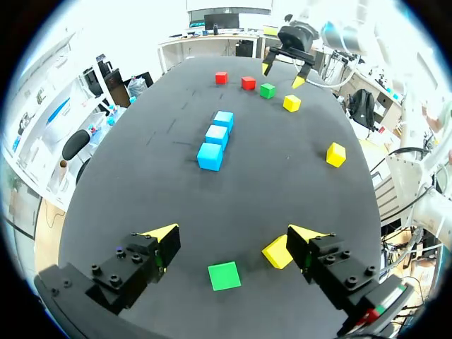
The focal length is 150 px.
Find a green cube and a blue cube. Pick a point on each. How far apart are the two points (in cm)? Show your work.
Green cube: at (223, 275), depth ≈ 13.2 cm
Blue cube: at (209, 155), depth ≈ 21.4 cm
Gap in the image plane ≈ 13.8 cm
Depth gap = 21.4 − 13.2 = 8.2 cm
Straight-line distance = √(gap in the image plane² + depth gap²) = √(13.8² + 8.2²) = 16.1 cm
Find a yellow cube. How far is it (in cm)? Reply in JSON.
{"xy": [336, 157], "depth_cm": 22.3}
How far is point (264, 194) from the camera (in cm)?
21.4
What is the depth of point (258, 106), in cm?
33.1
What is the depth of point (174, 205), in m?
0.203
